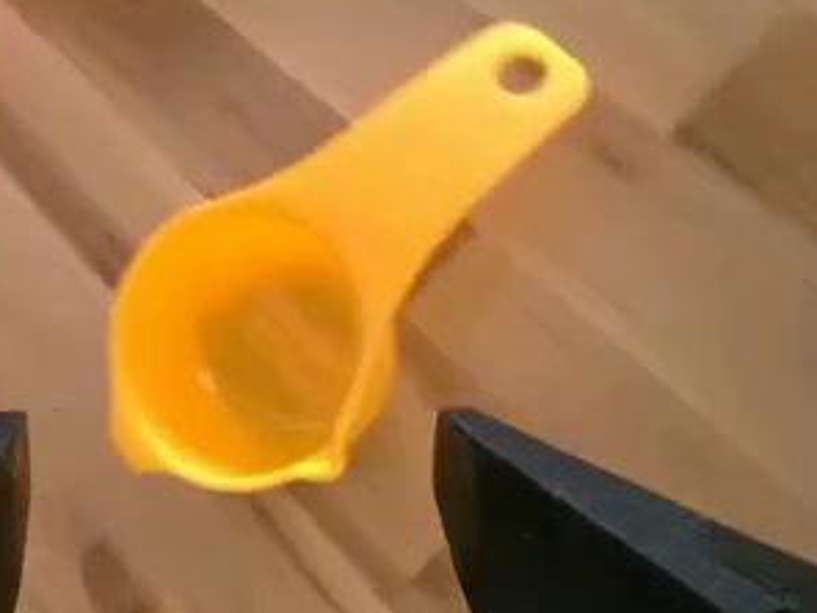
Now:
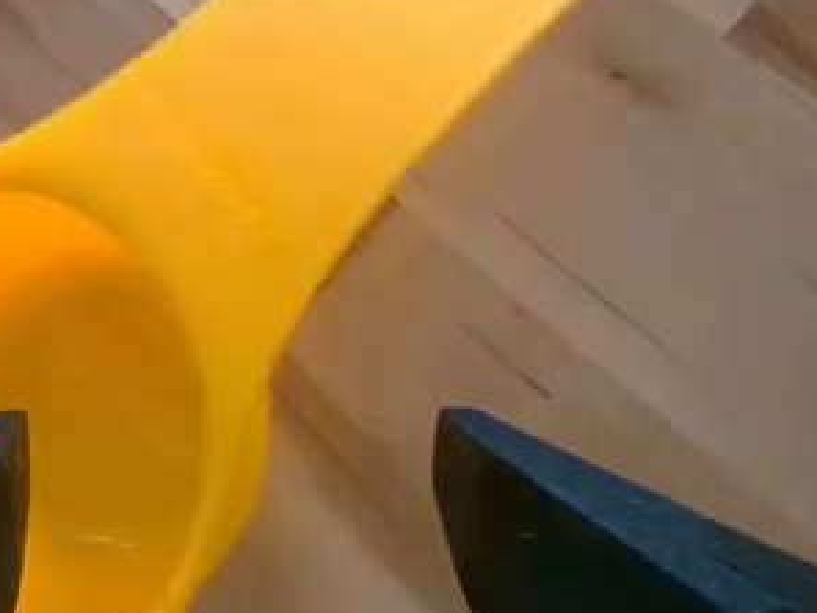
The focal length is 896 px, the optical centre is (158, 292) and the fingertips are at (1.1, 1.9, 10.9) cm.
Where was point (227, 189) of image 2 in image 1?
[378, 217]
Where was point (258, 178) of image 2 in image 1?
[393, 211]
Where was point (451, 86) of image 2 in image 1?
[493, 167]
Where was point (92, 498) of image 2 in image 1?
[286, 398]
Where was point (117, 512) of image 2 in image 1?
[302, 412]
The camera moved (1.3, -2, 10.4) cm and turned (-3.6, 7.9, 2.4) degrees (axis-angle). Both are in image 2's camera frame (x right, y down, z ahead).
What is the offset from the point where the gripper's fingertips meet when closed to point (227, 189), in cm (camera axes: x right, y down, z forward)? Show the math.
Match in image 1: (378, 217)
Lens distortion: small
Without the rotation = (378, 217) rotated by (3.6, -7.9, -2.4) degrees = (247, 156)
Parallax in y = 156 − 189 = -33 px
Pixels from centre = 156 − 292 = -136 px
Depth = (focal length × move down − pixels from centre × move ahead) / parallax = (896 × (-2) − (-136) × 10.4) / (-33) = (-1792 − (-1414.4)) / (-33) = -377.6 / (-33) = 11.4 cm
Right of the camera = (x − centre x) × depth / focal length = (227 − 158) × 11.4 / 896 = 0.9 cm
Down from the camera = (y − centre y) × depth / focal length = (189 − 292) × 11.4 / 896 = -1.3 cm
Offset = (right, down, depth) − fingertips = (0.9, -1.3, 11.4) − (1.1, 1.9, 10.9) = (-0.2, -3.2, 0.5) cm
If I closed now, would that point be between the fingertips? no
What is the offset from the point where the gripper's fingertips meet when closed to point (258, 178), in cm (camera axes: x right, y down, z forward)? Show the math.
Match in image 1: (393, 211)
Lens distortion: small
Without the rotation = (393, 211) rotated by (3.6, -7.9, -2.4) degrees = (261, 150)
Parallax in y = 150 − 178 = -28 px
Pixels from centre = 150 − 292 = -142 px
Depth = (focal length × move down − pixels from centre × move ahead) / parallax = (896 × (-2) − (-142) × 10.4) / (-28) = (-1792 − (-1476.8)) / (-28) = -315.2 / (-28) = 11.3 cm
Right of the camera = (x − centre x) × depth / focal length = (258 − 158) × 11.3 / 896 = 1.3 cm
Down from the camera = (y − centre y) × depth / focal length = (178 − 292) × 11.3 / 896 = -1.4 cm
Offset = (right, down, depth) − fingertips = (1.3, -1.4, 11.3) − (1.1, 1.9, 10.9) = (0.2, -3.3, 0.4) cm
If I closed now, would that point be between the fingertips? no
